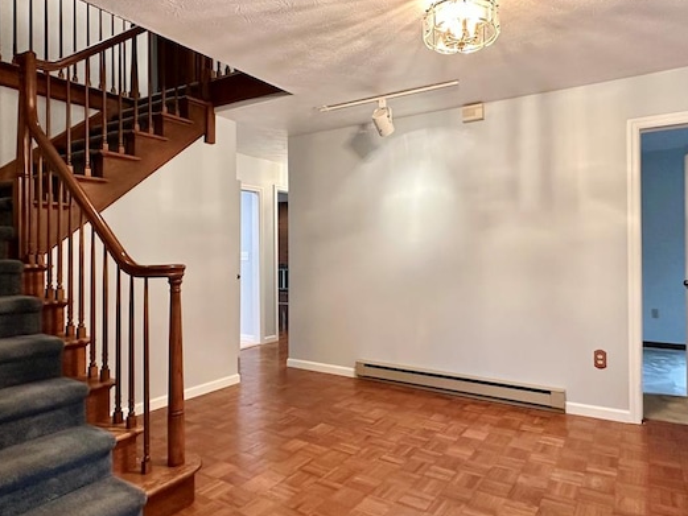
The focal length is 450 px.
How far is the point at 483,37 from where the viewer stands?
6.31ft

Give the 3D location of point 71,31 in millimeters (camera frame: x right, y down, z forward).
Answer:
(-2337, -1960, 4074)

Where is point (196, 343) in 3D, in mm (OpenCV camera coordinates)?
(-1183, 693, 3693)

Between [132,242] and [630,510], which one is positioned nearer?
[630,510]

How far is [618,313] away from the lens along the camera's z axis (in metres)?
2.89

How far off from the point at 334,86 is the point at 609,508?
2.91 meters

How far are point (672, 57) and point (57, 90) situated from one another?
13.5 ft

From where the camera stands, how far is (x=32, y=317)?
230cm

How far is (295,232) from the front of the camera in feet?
14.8

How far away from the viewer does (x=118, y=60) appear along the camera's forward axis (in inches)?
166

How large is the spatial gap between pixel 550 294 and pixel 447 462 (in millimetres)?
1456

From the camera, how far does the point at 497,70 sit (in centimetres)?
281

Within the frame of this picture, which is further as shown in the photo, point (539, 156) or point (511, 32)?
point (539, 156)

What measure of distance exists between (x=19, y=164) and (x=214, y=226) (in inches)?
59.6

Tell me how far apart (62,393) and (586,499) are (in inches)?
94.3

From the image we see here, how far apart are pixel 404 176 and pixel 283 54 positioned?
155cm

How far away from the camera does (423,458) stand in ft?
8.07

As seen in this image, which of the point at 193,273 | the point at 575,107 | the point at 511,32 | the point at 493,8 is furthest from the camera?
the point at 193,273

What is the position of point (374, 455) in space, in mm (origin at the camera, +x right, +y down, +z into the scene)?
(176, 1120, 2515)

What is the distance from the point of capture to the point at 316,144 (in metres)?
4.38

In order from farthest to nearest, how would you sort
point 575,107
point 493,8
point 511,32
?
1. point 575,107
2. point 511,32
3. point 493,8

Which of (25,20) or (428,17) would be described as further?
(25,20)

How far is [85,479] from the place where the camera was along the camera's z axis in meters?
1.89
